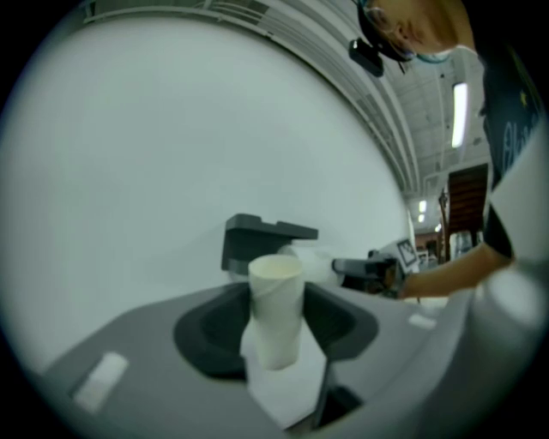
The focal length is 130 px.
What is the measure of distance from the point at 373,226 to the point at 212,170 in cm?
89.5

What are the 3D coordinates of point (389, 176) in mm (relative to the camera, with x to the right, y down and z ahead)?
(1716, -662, 1545)

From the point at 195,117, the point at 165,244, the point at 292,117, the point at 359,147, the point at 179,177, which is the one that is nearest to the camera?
the point at 165,244

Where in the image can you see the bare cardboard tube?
(276, 292)

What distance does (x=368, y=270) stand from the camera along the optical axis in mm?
185

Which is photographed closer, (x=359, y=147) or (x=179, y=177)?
(x=179, y=177)

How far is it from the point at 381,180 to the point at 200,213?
1566 millimetres

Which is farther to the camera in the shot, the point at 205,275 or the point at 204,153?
the point at 204,153

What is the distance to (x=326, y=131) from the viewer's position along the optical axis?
0.564 m

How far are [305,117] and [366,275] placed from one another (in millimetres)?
631

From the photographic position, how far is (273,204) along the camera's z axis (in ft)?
1.029

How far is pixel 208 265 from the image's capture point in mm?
216

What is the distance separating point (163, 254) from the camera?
176 mm

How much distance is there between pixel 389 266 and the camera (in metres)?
0.186

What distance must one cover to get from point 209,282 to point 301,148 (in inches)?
18.50

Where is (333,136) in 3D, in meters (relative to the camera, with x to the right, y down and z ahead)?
(0.308, -0.448, 0.596)

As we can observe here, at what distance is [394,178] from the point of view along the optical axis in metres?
2.006

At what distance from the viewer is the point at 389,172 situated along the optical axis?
1636mm
